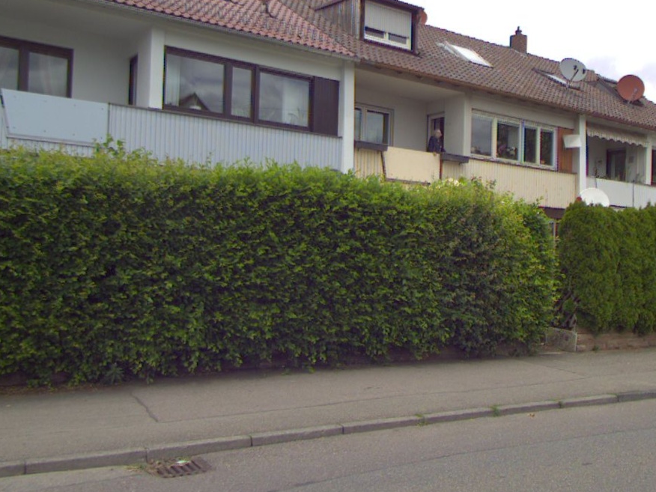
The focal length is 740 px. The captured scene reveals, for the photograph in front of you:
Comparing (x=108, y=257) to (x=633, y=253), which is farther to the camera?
(x=633, y=253)

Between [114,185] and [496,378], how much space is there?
5360mm

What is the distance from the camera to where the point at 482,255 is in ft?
37.8

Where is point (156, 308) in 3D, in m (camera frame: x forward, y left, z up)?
(9.10, 2.13, -0.74)

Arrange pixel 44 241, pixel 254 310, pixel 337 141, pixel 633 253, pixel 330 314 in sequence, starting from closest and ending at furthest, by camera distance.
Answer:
pixel 44 241
pixel 254 310
pixel 330 314
pixel 633 253
pixel 337 141

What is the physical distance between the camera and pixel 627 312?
13592mm

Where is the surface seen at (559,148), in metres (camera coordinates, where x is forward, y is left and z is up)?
(23.06, -7.20, 2.92)

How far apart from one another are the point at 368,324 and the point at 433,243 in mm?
1535

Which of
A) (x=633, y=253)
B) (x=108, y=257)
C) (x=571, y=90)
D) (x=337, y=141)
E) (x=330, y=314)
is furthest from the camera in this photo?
(x=571, y=90)

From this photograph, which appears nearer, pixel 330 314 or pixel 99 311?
pixel 99 311

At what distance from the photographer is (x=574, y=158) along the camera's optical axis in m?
23.0

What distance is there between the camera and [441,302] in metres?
11.1

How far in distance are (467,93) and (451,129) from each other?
1.06 m

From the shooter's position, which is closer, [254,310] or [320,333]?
[254,310]

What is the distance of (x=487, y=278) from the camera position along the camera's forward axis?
11433mm

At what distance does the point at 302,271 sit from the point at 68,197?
10.5 ft

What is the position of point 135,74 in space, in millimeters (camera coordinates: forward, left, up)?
(15619, 4089, 3496)

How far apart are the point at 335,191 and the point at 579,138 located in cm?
1532

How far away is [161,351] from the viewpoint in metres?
9.57

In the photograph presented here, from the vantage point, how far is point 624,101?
88.7 ft

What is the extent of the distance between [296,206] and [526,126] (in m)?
16.3

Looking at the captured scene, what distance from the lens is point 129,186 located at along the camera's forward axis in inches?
353

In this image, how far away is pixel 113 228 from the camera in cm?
897
